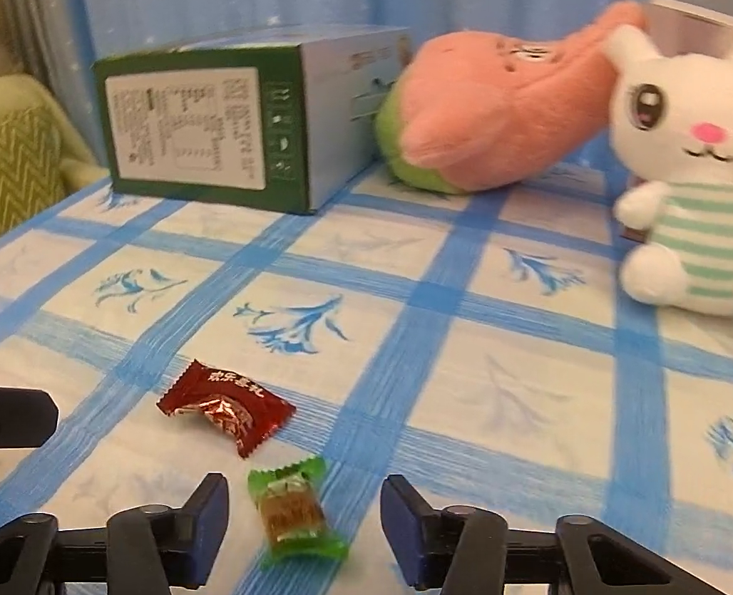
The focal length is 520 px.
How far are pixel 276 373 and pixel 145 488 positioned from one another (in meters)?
0.083

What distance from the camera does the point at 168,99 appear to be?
383mm

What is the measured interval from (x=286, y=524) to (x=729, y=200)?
289 mm

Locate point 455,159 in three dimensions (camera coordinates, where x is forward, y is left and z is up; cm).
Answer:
(36.5, -6.4, 9.7)

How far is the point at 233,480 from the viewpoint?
0.198 meters

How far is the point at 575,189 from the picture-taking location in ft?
1.499

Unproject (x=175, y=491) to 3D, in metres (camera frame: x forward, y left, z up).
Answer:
(0.192, 0.075, -0.076)

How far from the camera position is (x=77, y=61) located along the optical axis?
107.5cm

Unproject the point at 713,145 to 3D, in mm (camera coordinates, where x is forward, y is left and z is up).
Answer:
(249, -198, 91)

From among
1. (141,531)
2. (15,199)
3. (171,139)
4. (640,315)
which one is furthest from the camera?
(15,199)

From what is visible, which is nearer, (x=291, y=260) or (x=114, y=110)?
(x=291, y=260)

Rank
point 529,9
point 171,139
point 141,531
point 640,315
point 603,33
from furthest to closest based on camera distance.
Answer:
point 529,9 → point 171,139 → point 603,33 → point 640,315 → point 141,531

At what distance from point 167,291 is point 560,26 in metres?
0.556

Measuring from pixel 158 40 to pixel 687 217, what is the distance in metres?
1.038

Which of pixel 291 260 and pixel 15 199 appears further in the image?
pixel 15 199

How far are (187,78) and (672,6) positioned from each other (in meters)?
0.362

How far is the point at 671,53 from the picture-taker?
29.7cm

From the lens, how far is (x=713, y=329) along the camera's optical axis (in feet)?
0.925

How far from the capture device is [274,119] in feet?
1.191

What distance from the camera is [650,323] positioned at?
0.933 feet

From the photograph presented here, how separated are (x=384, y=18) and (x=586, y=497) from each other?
2.251ft

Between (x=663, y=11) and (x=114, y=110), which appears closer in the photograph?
(x=663, y=11)

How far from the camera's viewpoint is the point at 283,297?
30.3 cm
